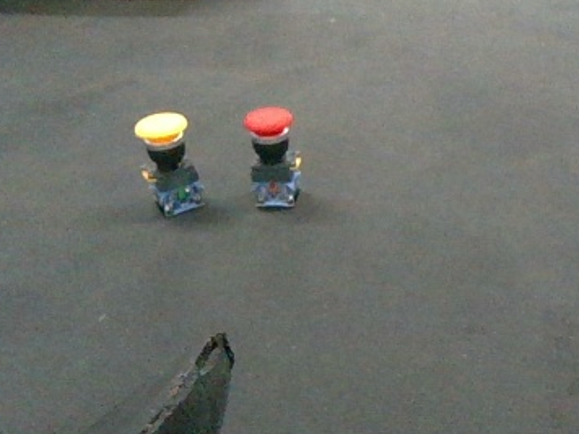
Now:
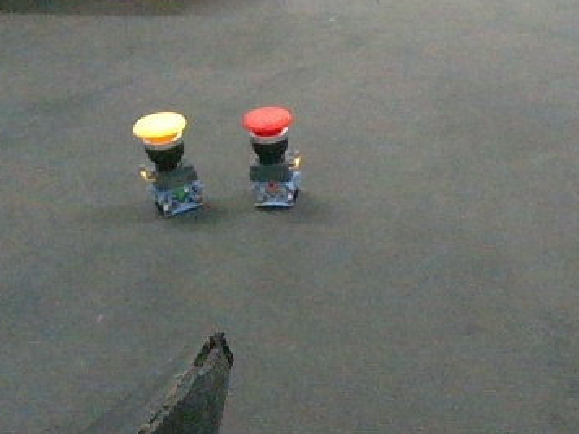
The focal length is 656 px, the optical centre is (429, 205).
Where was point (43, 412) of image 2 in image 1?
[45, 411]
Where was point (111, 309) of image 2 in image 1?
[113, 309]
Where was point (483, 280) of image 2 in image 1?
[484, 280]
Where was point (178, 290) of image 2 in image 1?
[179, 290]
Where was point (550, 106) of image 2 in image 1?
[550, 106]
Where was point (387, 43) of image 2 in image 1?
[388, 43]
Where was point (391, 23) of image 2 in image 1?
[391, 24]
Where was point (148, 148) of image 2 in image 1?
[150, 149]
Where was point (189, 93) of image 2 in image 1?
[190, 94]
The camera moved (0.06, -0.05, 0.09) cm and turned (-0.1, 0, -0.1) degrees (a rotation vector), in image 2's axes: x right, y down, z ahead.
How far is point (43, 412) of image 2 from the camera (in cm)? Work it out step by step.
Match in image 1: (45, 411)
Lens distortion: small
Corrected for the turn = (45, 411) rotated by (0.1, 0, 0.1) degrees = (45, 409)
Parallax in y = 409 - 412 = -3 px, too small to triangulate
Estimated depth ≈ 36.5 cm
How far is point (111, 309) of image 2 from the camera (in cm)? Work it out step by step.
Match in image 1: (113, 309)
Lens distortion: small
Corrected for the turn = (113, 309) rotated by (0.1, 0, 0.1) degrees = (113, 307)
Parallax in x = 113 - 111 = 2 px, too small to triangulate
Estimated depth ≈ 43.8 cm
